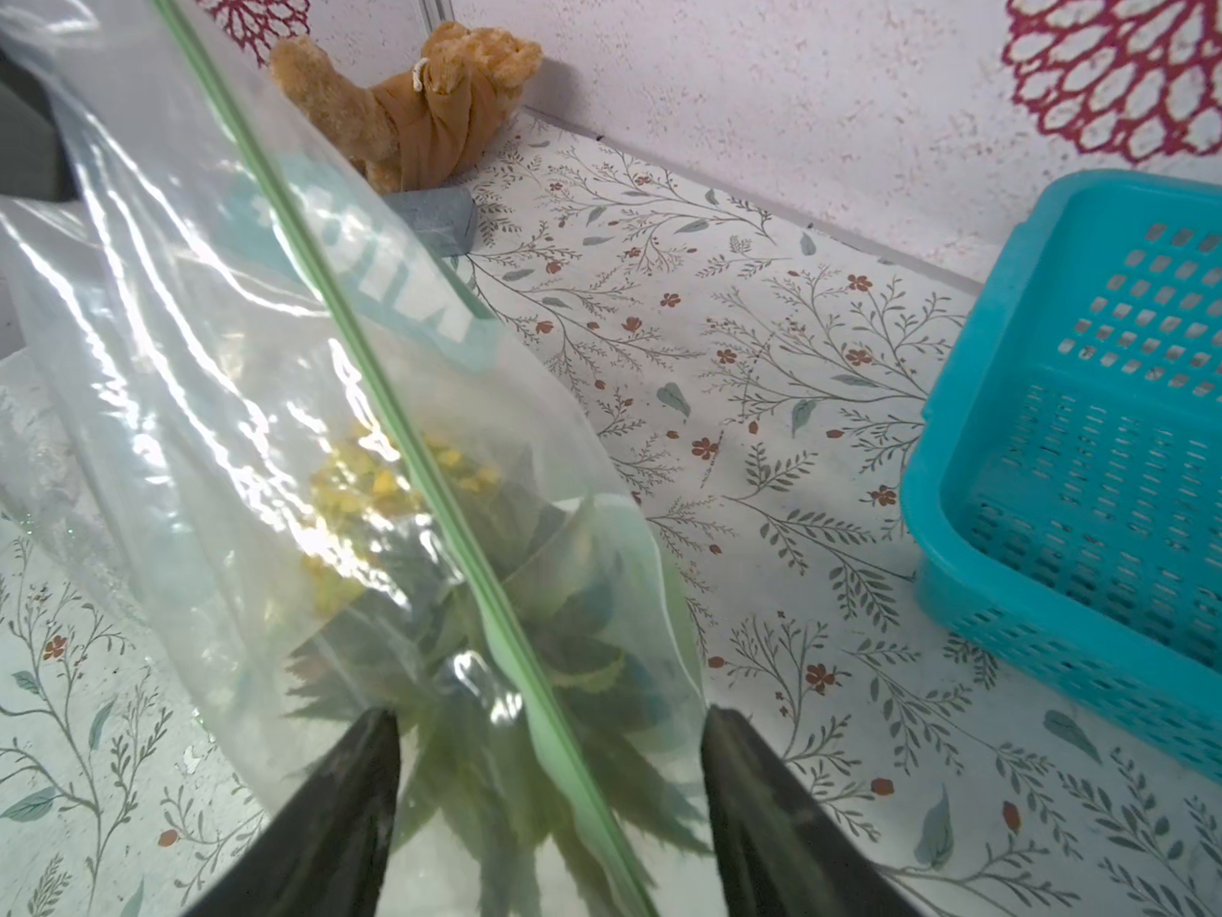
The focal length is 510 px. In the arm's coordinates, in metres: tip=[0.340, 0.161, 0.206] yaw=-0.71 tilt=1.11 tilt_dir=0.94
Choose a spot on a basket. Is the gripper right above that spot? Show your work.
Basket: at (1100, 475)
Going straight down, the gripper lands at: (614, 815)
Error right in the image: about 0.292 m
Error up in the image: about 0.154 m
Image right, in the arm's axes = (cos(yaw), sin(yaw)) = (cos(-0.71), sin(-0.71)) = (0.758, -0.652)
Image up, in the arm's axes = (-sin(yaw), cos(yaw)) = (0.652, 0.758)
Move = error right * image right + error up * image up = 0.292 * (0.758, -0.652) + 0.154 * (0.652, 0.758) = (0.322, -0.074) m
New position = tip + move = (0.340, 0.161) + (0.322, -0.074) = (0.662, 0.087) m
Length of the move = sqrt(0.322^2 + (-0.074)^2) = 0.330 m
Lined up (within 0.02 m)? 0.330 >= 0.02, so no
